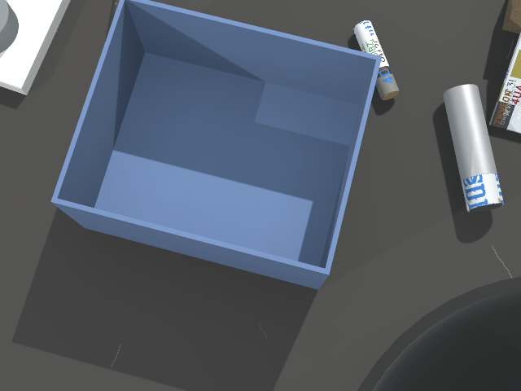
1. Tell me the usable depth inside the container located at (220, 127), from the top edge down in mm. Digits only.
59
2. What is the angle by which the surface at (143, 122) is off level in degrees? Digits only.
0
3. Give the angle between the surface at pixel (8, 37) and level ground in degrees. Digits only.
90
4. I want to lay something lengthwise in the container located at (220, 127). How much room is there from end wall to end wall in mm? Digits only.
122
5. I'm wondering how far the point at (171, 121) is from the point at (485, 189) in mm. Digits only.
168
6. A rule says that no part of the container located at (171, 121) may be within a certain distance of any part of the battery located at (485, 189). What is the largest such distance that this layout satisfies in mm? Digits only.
41
